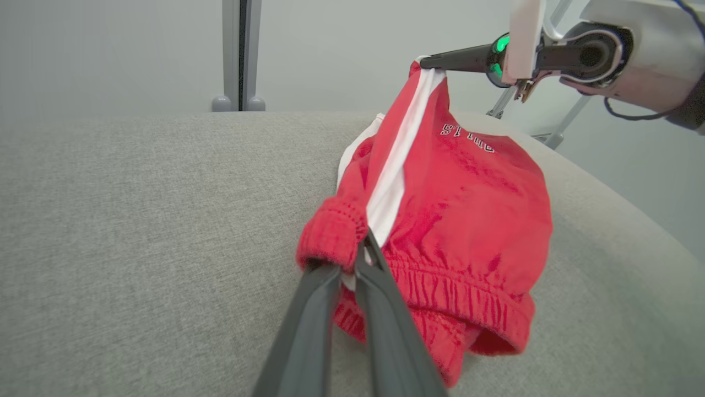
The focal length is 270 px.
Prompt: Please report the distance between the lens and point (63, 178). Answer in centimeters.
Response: 15.9 centimeters

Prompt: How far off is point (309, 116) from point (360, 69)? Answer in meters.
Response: 0.416 meters

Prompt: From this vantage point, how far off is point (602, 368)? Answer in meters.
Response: 0.179 meters

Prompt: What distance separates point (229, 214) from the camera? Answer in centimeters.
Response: 17.3 centimeters

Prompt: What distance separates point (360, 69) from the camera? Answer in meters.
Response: 0.673 meters

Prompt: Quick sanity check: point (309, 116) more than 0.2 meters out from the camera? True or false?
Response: True

